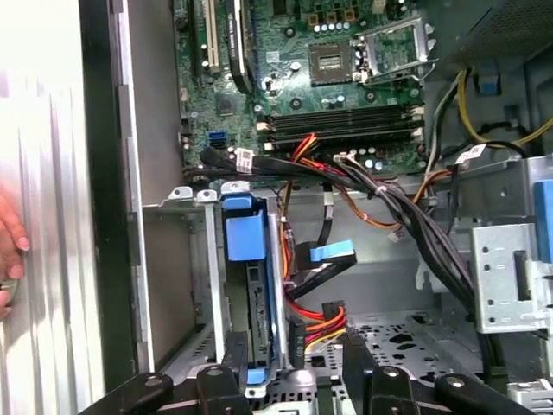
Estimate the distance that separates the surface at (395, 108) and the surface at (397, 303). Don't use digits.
One hundred ninety-seven millimetres.
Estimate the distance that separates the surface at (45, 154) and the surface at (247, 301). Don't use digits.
Three hundred twenty millimetres.
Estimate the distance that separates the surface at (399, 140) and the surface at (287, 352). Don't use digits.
Two hundred thirty millimetres.
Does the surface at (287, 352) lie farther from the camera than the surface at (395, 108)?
No.
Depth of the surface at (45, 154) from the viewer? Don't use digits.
Three hundred eighty-two millimetres.
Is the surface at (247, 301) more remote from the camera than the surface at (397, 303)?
No.
